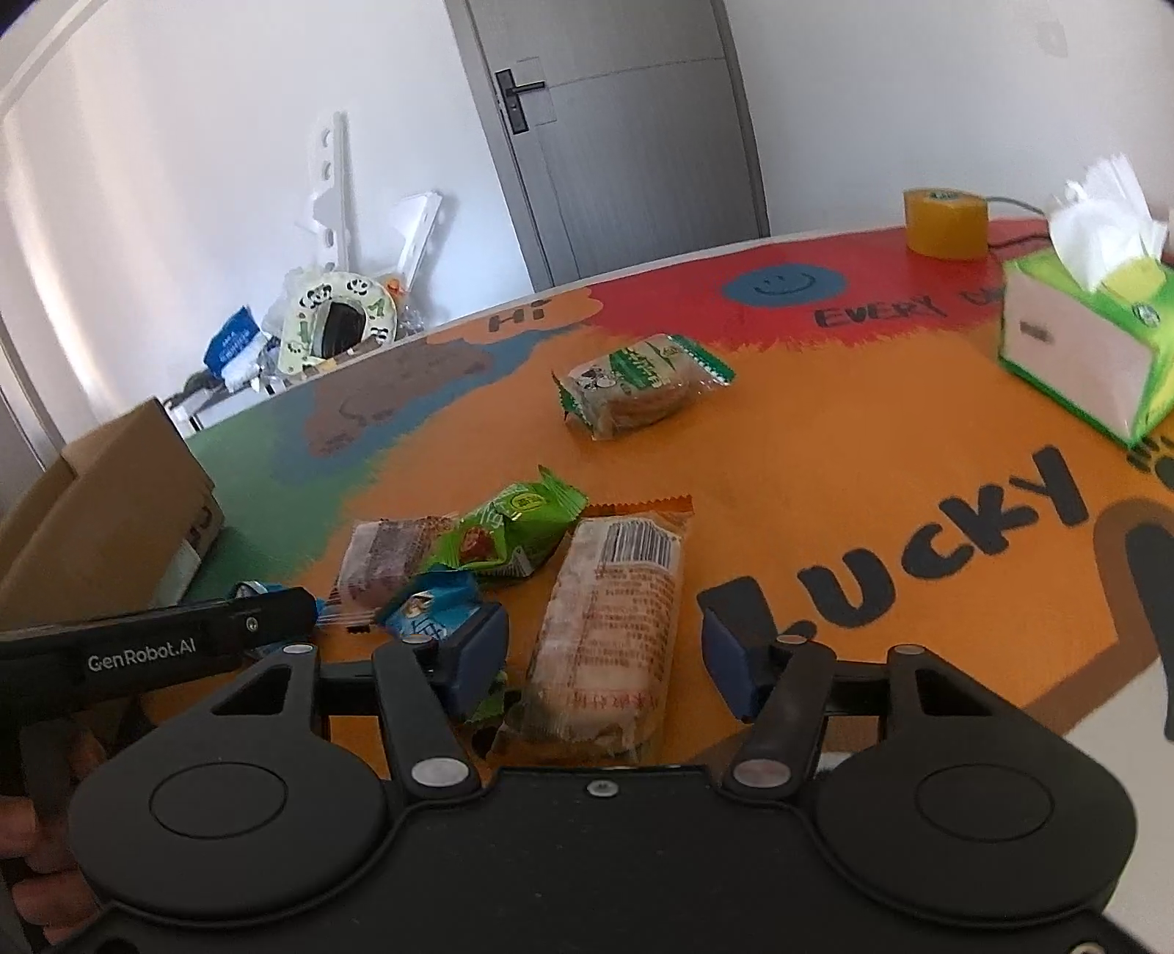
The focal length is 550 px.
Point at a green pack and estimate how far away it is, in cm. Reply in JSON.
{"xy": [511, 534], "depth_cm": 19.8}
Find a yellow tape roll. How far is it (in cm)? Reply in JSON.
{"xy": [943, 220], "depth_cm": 35.5}
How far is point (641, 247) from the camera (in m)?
1.827
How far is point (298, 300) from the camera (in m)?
1.406
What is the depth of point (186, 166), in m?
1.330
